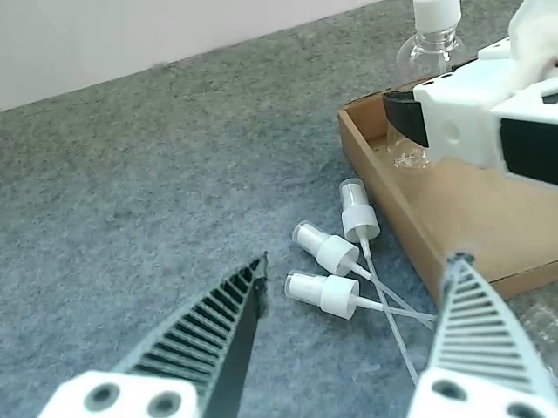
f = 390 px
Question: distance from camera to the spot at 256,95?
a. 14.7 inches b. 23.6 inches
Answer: a

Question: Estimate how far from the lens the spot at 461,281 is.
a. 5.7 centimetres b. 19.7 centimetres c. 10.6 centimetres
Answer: c

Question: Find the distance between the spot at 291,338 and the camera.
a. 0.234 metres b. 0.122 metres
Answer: a

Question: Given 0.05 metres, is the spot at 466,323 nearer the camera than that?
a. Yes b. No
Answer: b

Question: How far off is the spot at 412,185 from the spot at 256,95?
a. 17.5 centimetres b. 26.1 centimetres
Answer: a

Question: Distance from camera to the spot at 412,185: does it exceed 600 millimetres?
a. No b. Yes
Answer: a

